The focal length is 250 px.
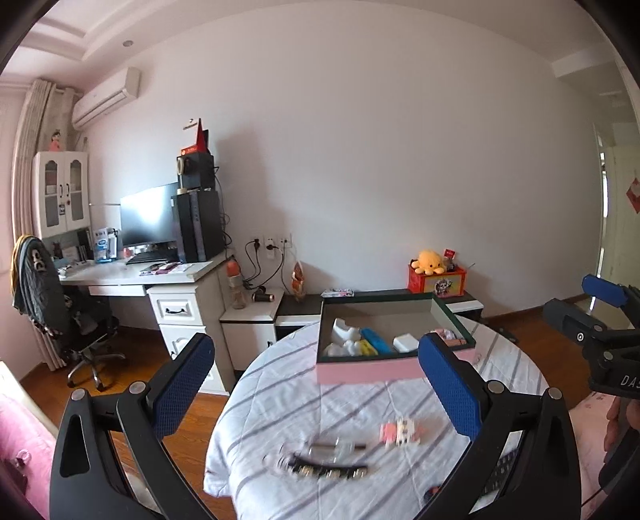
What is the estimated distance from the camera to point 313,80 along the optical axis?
4.031 feet

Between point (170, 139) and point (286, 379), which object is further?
point (170, 139)

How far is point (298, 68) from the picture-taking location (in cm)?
120.5

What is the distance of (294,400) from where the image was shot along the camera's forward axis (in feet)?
1.110

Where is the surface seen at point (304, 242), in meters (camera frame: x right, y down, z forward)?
(-0.060, -0.128, 1.477)

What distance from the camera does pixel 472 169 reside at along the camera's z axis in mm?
1318

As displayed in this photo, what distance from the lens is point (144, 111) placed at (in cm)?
127.0

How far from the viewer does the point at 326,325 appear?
1.715 ft

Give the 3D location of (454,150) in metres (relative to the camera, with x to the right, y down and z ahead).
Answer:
(0.916, -0.739, 1.296)

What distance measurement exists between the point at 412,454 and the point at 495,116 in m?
2.044

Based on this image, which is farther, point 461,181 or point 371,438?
point 461,181

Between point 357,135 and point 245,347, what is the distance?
1.374 metres

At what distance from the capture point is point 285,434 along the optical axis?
272 mm

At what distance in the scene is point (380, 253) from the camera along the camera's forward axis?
58.19 inches

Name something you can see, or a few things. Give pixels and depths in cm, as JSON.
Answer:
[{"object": "pink-and-white toy block", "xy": [402, 433], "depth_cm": 23.8}]

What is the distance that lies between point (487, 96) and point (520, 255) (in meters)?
1.252

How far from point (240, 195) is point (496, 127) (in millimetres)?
1880

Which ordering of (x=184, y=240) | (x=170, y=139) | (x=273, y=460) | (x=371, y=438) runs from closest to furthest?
(x=273, y=460) < (x=371, y=438) < (x=184, y=240) < (x=170, y=139)
